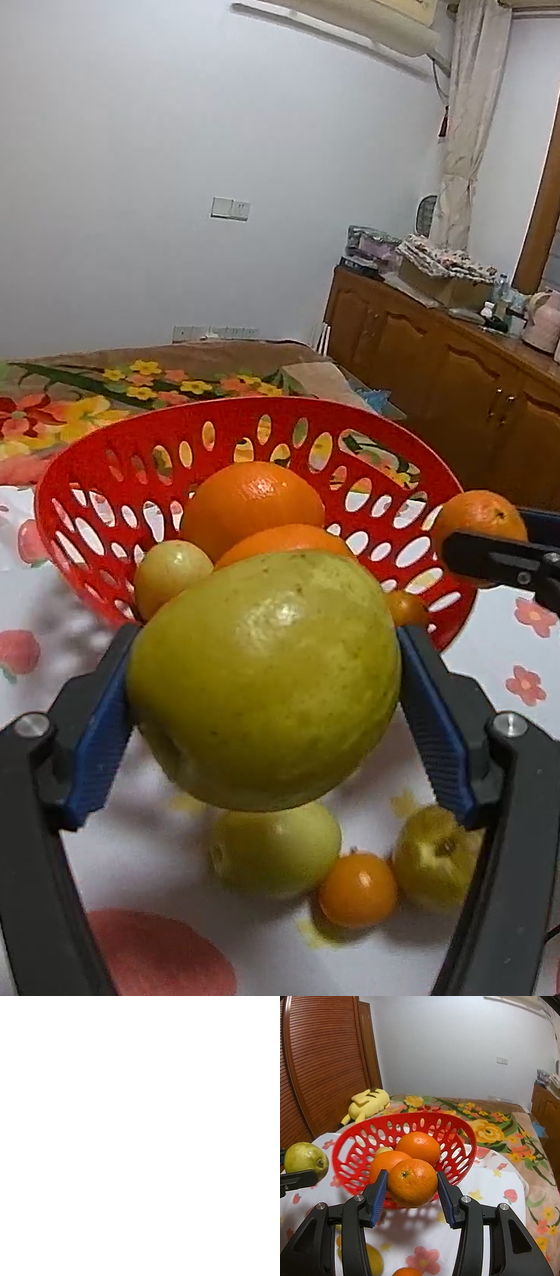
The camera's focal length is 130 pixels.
camera range to pixel (507, 1043): 118 centimeters.
camera-to-pear located at (304, 1157) distance: 10 centimeters.
spatial distance the pear located at (304, 1157) to pixel (507, 1043): 215 centimeters.
distance to pixel (454, 1031) minus distance to pixel (392, 1175): 125 centimeters.
pixel (315, 1180) distance from viewpoint: 10 centimeters.
depth of pixel (363, 1073): 107 centimeters.
pixel (447, 1138) z-depth: 28 centimeters.
